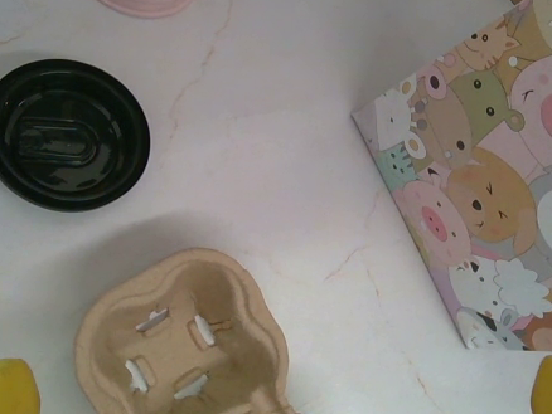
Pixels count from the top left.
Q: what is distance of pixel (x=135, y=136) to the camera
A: 29.8 centimetres.
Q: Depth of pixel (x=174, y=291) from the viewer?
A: 28.6 centimetres.
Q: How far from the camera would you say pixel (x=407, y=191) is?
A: 36.8 centimetres.
